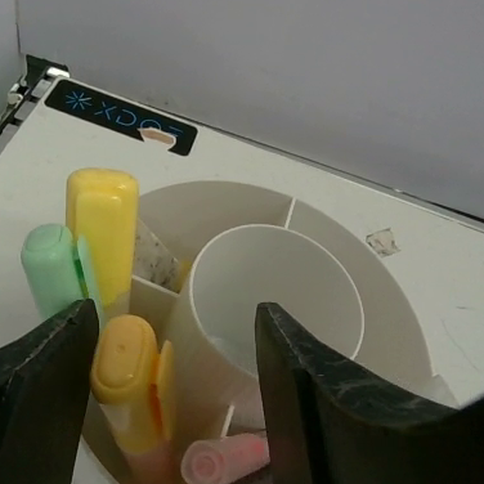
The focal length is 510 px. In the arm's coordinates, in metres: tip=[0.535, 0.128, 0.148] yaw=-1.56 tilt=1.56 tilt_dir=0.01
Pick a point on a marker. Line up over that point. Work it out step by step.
Marker: pixel (103, 196)
Spot straight below the gripper: (117, 445)
Gap right in the picture ≈ -0.026 m
Gap up in the picture ≈ 0.016 m
Picture right, in the arm's axes = (cos(yaw), sin(yaw)) = (cos(-1.56), sin(-1.56)) = (0.011, -1.000)
Picture up, in the arm's axes = (-sin(yaw), cos(yaw)) = (1.000, 0.011)
Move = gap right × picture right + gap up × picture up = -0.026 × (0.011, -1.000) + 0.016 × (1.000, 0.011) = (0.016, 0.026) m
Target = tip + move = (0.535, 0.128) + (0.016, 0.026) = (0.551, 0.154) m
Distance to move = √(0.016² + 0.026²) = 0.031 m
Lined up before the move (within 0.02 m)? 0.031 ≥ 0.02, so no
